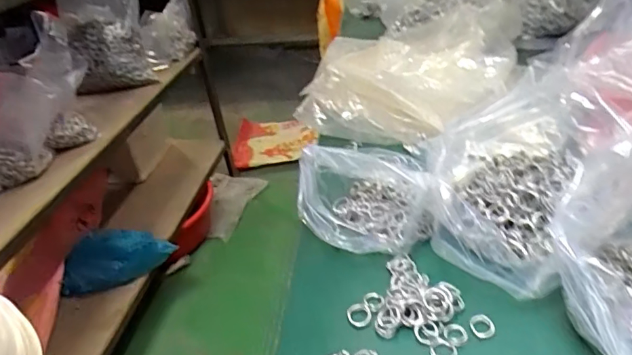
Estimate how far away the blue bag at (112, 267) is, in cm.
121.2
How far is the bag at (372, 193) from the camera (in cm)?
51.2
